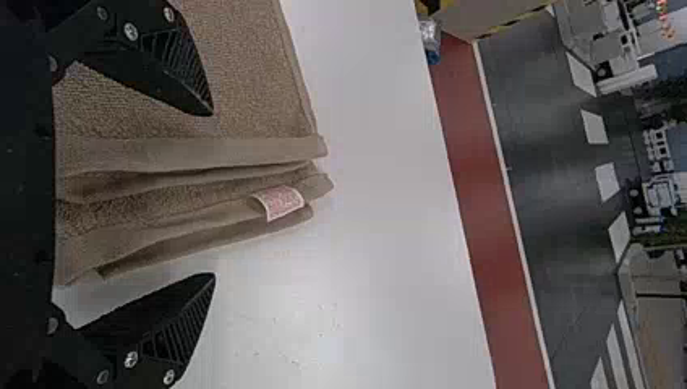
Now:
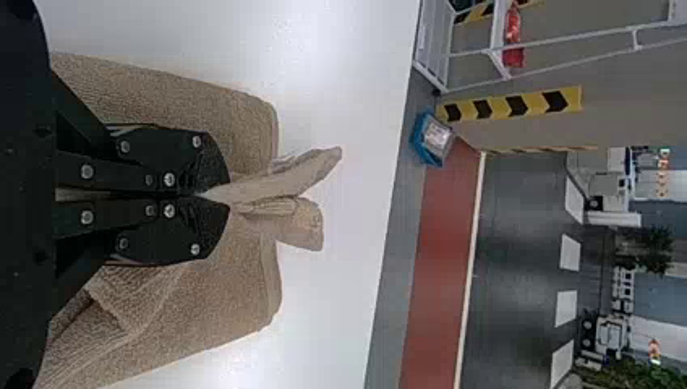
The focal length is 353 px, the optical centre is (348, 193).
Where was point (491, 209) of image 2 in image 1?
[502, 100]
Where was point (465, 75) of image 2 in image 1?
out of view
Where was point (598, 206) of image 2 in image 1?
[607, 73]
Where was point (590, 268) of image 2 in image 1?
[620, 141]
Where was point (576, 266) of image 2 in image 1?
[604, 139]
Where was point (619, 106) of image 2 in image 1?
out of view
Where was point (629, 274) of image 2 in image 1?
[659, 133]
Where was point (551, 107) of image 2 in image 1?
out of view
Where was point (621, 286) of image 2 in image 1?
[655, 147]
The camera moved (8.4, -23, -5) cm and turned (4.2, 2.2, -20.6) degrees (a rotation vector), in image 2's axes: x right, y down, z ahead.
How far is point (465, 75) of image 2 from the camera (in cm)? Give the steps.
Same point in image 1: out of view, so can't triangulate
Depth ≈ 209.9 cm
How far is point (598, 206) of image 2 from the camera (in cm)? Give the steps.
Same point in image 1: (607, 73)
Lens distortion: small
Corrected for the turn = (607, 73) rotated by (-4.2, -2.2, 20.6) degrees = (604, 195)
Parallax in y = 195 - 206 = -11 px
Pixels from centre = 195 - 193 = 2 px
Depth = (focal length × move down - pixels from centre × move ahead) / parallax = (353 × (-23) - 2 × (-5)) / (-11) = (-8119 - (-10)) / (-11) = -8109 / (-11) = 737.2 cm
